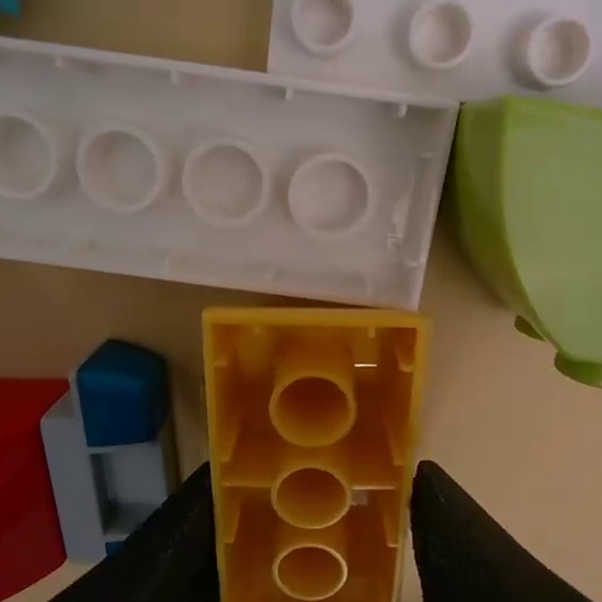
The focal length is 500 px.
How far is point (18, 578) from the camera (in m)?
0.090
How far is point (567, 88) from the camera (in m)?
0.073
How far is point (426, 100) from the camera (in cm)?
7.2
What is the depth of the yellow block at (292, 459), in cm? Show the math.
True span ≈ 3.2 cm
Endpoints: (211, 459), (412, 459)
Span in pixels = 412 - 211 = 201 px
Depth = focal length · true span / span in pixels = 500 · 3.2 / 201 = 8.0 cm
